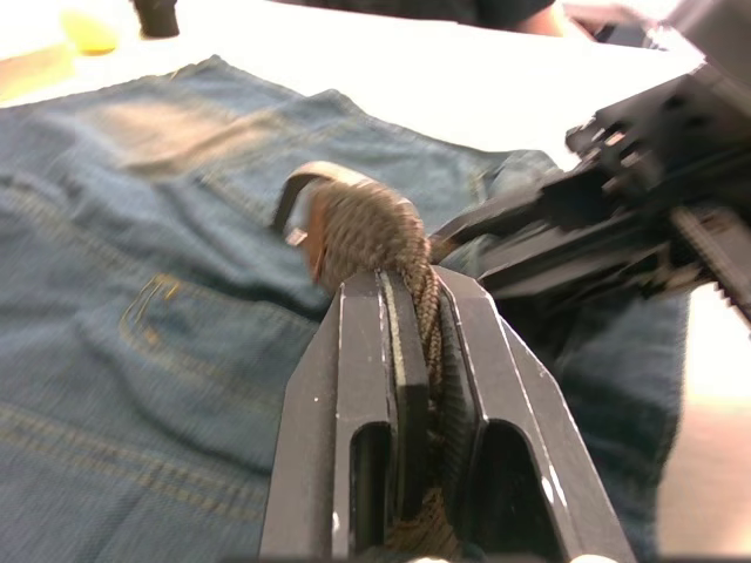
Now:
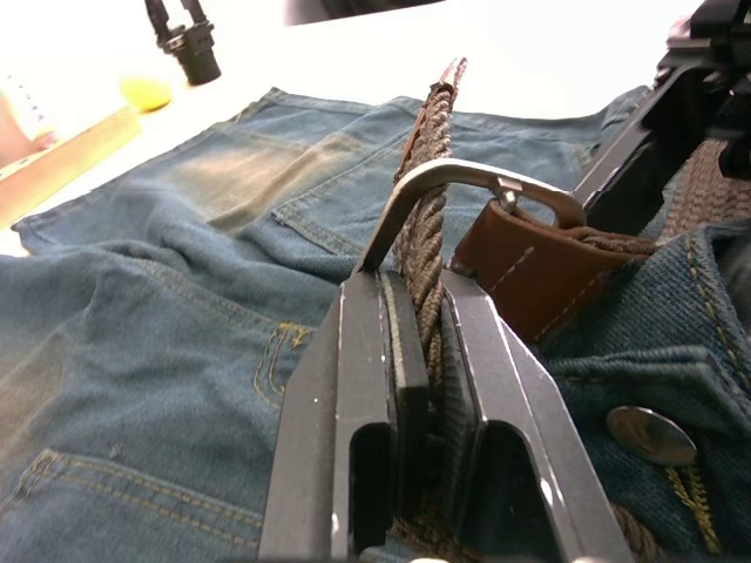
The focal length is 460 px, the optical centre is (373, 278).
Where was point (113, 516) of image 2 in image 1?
out of view
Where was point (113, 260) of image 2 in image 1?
out of view
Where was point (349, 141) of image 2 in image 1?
[278, 120]
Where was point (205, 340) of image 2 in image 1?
[86, 283]
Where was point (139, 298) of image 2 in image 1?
[18, 230]
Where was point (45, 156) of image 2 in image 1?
out of view
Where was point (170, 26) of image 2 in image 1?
out of view
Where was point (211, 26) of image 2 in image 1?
out of view
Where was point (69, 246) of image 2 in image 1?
out of view
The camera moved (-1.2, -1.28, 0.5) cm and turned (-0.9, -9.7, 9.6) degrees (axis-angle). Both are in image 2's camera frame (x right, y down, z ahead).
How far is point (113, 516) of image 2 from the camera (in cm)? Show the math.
Match in image 1: out of view, so can't triangulate
Depth by eye ≈ 17.5 cm
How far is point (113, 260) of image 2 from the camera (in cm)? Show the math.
Match in image 1: out of view, so can't triangulate
Depth by eye ≈ 28.5 cm
